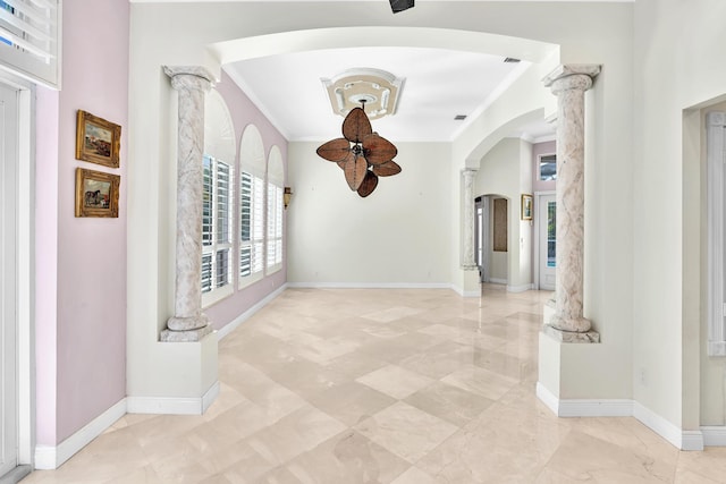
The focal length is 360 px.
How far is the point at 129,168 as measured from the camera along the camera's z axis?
9.34 ft

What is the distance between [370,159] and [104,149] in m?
2.88

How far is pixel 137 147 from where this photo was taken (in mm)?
2855

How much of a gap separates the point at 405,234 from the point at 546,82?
5.82 metres

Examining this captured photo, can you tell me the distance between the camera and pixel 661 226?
2592 millimetres

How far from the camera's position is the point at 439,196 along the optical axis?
28.7 feet

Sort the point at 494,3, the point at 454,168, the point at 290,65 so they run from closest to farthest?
the point at 494,3
the point at 290,65
the point at 454,168

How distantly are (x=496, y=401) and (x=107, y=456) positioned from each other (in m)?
2.87

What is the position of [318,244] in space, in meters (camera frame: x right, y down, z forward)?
(-1.10, 0.06, 8.78)

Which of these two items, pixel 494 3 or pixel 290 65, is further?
pixel 290 65

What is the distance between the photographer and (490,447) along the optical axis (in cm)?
240

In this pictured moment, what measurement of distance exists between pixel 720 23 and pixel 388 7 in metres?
2.14

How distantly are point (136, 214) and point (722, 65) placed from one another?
4.11 metres

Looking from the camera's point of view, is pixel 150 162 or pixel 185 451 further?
pixel 150 162

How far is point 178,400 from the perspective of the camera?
2.85m

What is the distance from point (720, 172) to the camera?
8.05 ft

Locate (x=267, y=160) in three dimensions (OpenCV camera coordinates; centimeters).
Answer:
(-184, -157, 689)

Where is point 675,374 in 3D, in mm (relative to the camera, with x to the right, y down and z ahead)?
(2164, 919, 2484)

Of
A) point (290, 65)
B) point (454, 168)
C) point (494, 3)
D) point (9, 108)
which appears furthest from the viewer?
point (454, 168)

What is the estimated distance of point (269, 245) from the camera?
7266 mm

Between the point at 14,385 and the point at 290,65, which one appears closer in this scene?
the point at 14,385

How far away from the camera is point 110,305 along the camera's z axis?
269 centimetres

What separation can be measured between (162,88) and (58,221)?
4.37 feet
